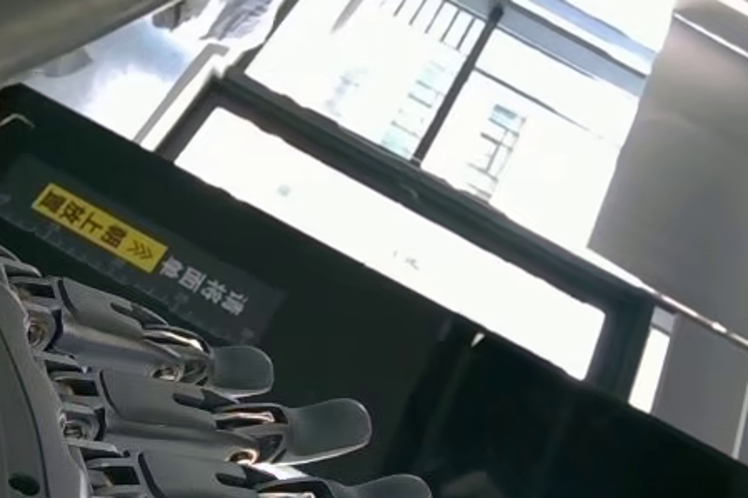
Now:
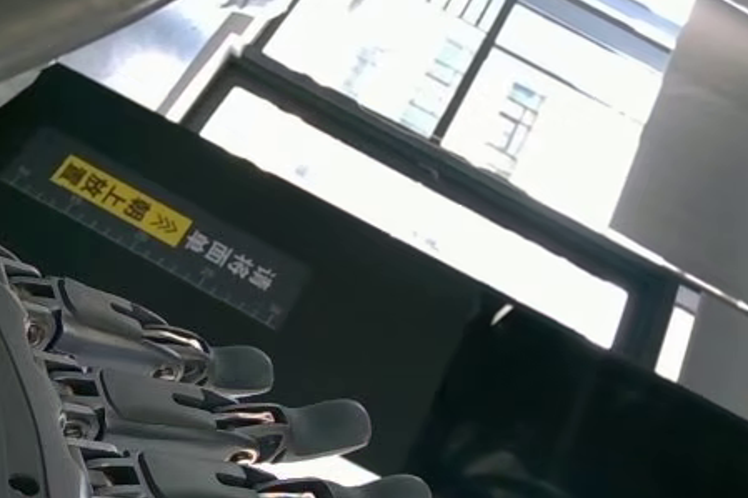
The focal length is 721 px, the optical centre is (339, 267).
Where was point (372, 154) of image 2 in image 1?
[353, 175]
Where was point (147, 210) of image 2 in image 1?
[123, 237]
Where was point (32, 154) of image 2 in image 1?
[13, 182]
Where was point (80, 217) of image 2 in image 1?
[59, 243]
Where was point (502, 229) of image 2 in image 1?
[480, 249]
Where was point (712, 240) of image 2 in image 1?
[687, 262]
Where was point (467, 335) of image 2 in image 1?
[437, 357]
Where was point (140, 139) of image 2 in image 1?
[118, 166]
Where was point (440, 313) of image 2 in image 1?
[407, 338]
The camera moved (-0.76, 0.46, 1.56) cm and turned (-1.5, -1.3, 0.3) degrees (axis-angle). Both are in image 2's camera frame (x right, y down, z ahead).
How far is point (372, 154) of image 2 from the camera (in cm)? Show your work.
In image 1: (353, 175)
Lens distortion: small
With the camera's turn undone = (353, 175) rotated by (1.5, 1.3, -0.3) degrees = (369, 156)
Shift in x = 369 - 372 = -3 px, too small to triangulate
Estimated depth ≈ 282.6 cm
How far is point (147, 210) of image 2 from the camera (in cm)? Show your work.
In image 1: (123, 237)
Lens distortion: small
With the camera's turn undone = (123, 237) rotated by (1.5, 1.3, -0.3) degrees = (140, 219)
Shift in y = 219 - 210 = 9 px, too small to triangulate
Estimated depth ≈ 43.8 cm
